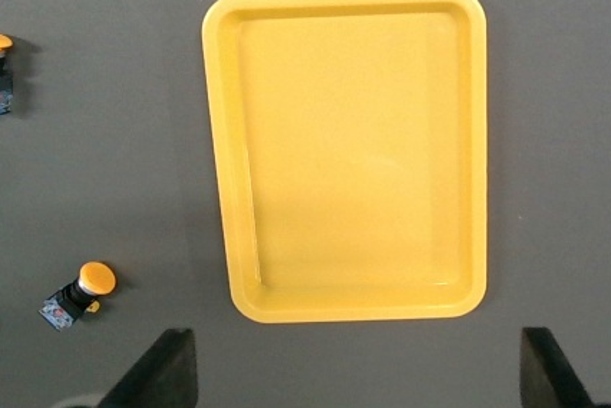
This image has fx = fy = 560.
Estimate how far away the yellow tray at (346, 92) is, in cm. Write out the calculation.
True size ≈ 26.6 cm
Edges: (215, 159), (486, 150)
Size in the image = √((486 - 215)² + (159 - 150)²) = 271 px
Depth = focal length × true size / size in the image = 560 × 26.6 / 271 = 55.0 cm
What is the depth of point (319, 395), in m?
0.640
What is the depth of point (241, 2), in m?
0.507
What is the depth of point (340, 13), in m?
0.536
